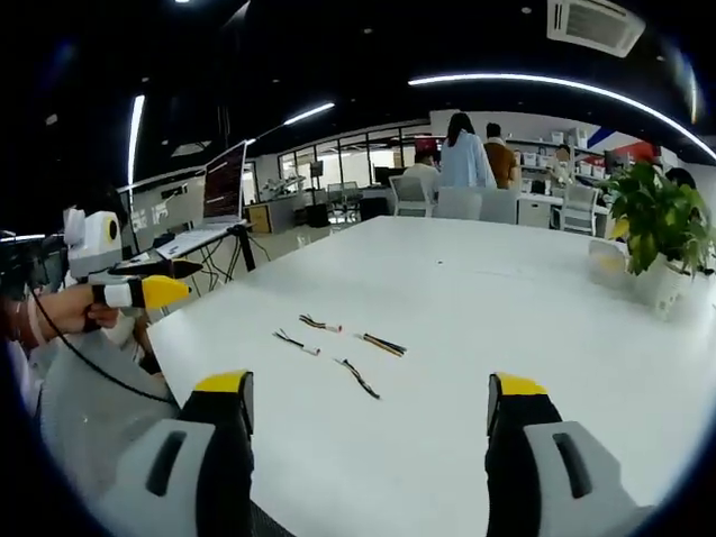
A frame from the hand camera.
Prompt: For this image, determine the depth of the point at <507, 267>.
Response: It's roughly 51.6 cm from the lens.

Prompt: Which one is closer up, the point at <540, 218> or the point at <419, 118>?
Response: The point at <540, 218> is nearer the lens.

Prompt: is the point at <254, 158> nearer to camera compared to the point at <393, 388>
Response: no

Prompt: Estimate the camera's range to the point at <485, 343>.
Response: 29.3 cm from the camera.

